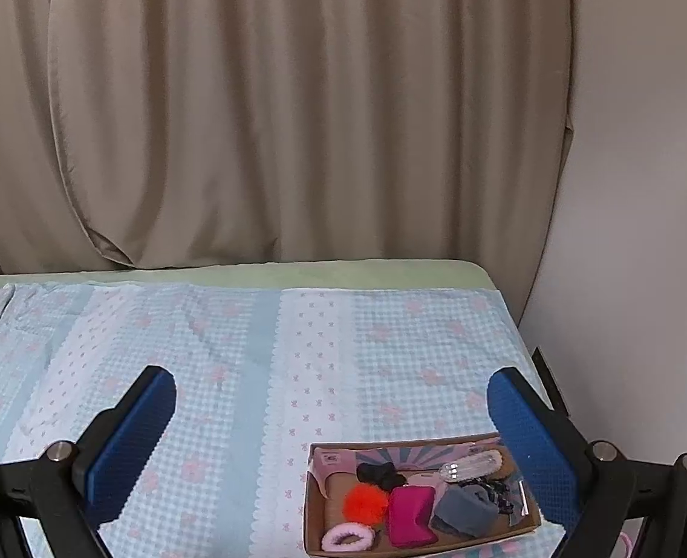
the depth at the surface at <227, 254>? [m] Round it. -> 1.02
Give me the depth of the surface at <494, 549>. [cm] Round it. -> 42
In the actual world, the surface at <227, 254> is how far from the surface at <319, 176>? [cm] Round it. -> 34
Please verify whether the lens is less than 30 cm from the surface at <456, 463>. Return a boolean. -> false
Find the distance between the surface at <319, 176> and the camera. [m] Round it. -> 0.93
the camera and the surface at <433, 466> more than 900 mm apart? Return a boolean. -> false
